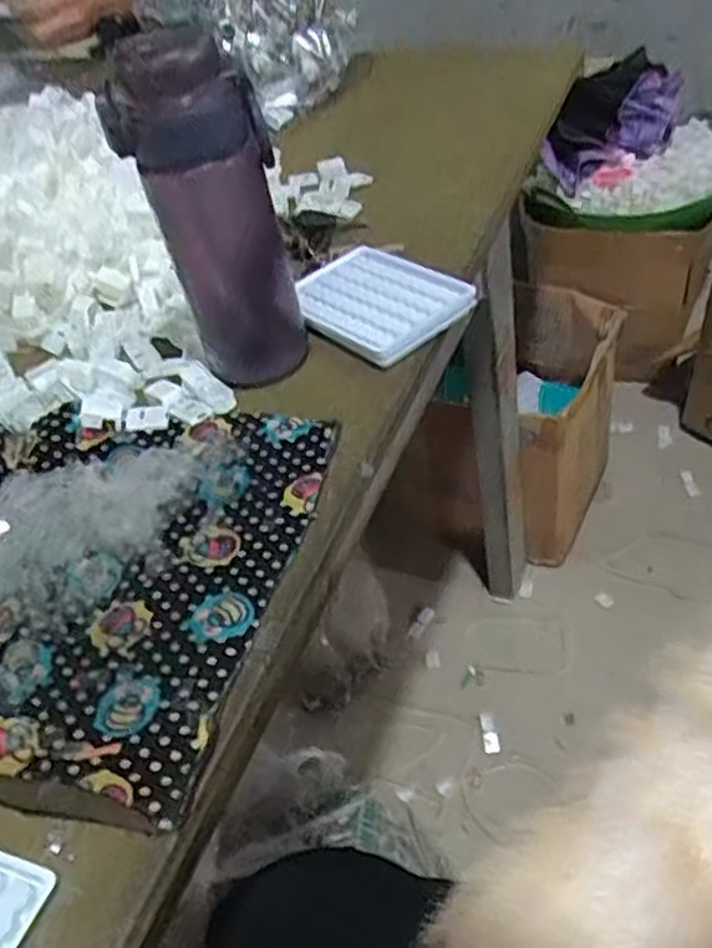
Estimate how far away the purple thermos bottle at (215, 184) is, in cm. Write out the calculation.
Opposite edges: (137, 31), (292, 374)
Physical span ≈ 23.5 cm
Span in pixels = √((292 − 137)² + (374 − 31)²) = 376 px
Focal length ≈ 800 px
Depth = focal length × physical span ÷ span in pixels = 800 × 23.5 ÷ 376 = 50.0 cm
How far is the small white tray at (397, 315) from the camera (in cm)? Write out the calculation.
Opposite edges: (300, 278), (441, 332)
Physical span ≈ 11.2 cm
Span in pixels = √((441 − 300)² + (332 − 278)²) = 151 px
Depth = focal length × physical span ÷ span in pixels = 800 × 11.2 ÷ 151 = 59.3 cm
